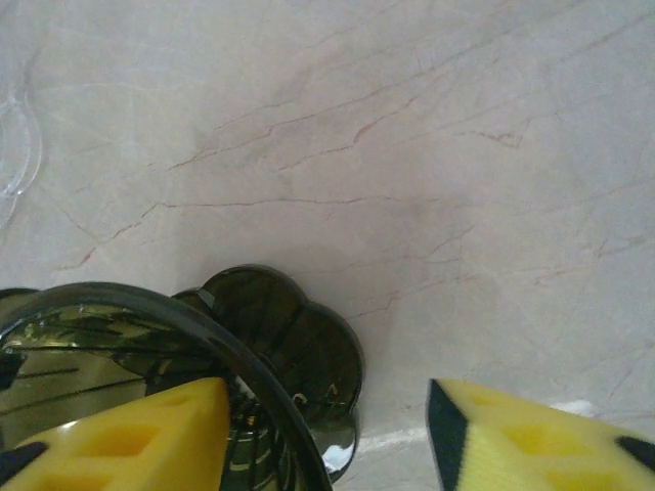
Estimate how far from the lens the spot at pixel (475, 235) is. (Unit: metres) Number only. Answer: 0.145
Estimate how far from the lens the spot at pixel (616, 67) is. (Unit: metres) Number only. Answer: 0.131
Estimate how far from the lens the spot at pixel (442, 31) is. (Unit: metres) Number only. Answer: 0.143
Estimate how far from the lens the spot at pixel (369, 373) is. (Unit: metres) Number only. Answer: 0.157
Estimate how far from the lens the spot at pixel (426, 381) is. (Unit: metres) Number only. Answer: 0.152
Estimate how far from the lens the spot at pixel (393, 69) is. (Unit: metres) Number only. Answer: 0.148
